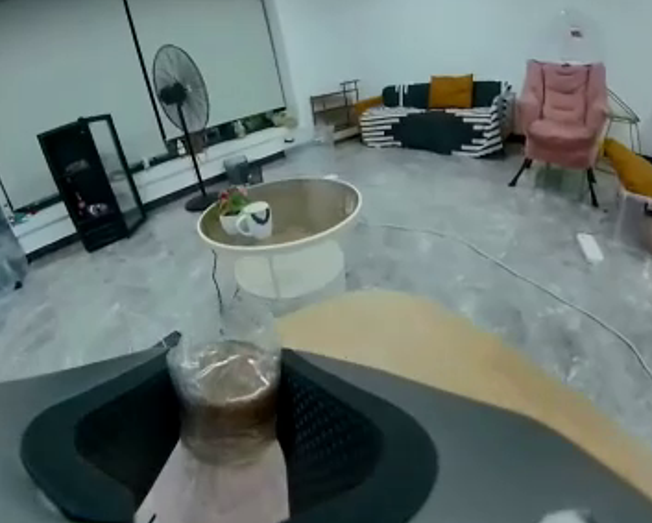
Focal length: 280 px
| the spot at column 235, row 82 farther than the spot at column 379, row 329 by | 2.26 m |
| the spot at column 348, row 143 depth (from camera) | 3.64 m |
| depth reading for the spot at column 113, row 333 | 1.08 m |
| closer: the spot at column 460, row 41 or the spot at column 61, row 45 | The spot at column 61, row 45 |
